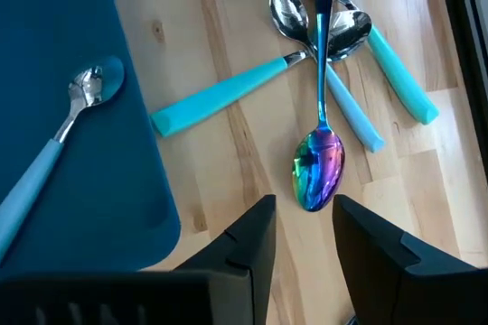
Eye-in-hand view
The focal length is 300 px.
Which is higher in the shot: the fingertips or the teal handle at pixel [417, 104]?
the teal handle at pixel [417, 104]
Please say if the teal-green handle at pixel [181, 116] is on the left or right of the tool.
left
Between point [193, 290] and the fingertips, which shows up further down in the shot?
point [193, 290]
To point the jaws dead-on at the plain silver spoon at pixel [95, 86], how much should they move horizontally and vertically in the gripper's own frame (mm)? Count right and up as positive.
[-141, 34]
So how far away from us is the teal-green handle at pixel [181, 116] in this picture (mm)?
213
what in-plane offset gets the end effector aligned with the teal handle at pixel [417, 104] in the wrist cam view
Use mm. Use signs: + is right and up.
[109, 13]
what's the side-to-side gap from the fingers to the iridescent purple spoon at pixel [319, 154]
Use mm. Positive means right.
16
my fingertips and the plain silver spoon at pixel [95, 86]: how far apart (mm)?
183
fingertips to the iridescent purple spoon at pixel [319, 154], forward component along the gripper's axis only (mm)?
112
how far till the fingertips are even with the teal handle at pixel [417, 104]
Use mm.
169
